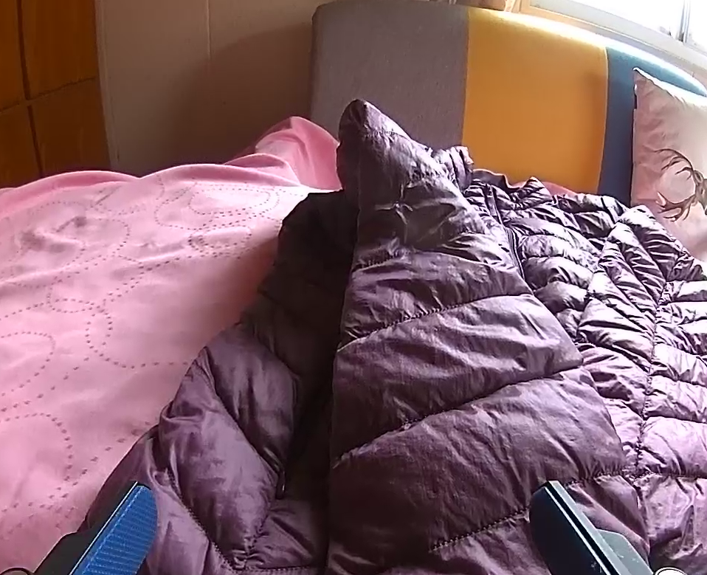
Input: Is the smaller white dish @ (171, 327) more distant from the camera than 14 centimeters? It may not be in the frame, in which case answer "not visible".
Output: not visible
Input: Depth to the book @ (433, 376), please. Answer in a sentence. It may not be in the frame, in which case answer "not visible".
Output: not visible
